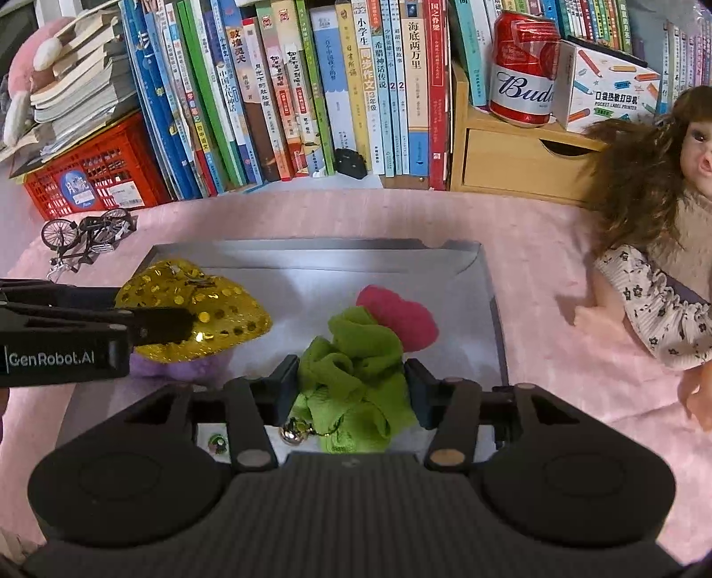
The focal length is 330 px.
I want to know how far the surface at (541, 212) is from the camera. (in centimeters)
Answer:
30.9 cm
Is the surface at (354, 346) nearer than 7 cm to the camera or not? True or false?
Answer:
false
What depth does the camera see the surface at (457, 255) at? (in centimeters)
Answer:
25.1 cm
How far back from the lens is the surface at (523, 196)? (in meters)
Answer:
0.328 m
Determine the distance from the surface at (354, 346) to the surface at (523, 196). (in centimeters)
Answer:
29.9 cm
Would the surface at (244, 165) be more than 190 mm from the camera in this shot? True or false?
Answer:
true
